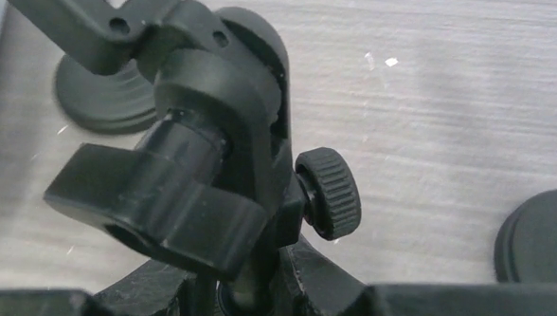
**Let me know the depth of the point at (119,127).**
About 0.288 m from the camera.

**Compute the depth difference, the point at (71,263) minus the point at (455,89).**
Approximately -0.080 m.

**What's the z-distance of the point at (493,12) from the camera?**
The point at (493,12) sits about 0.371 m away.

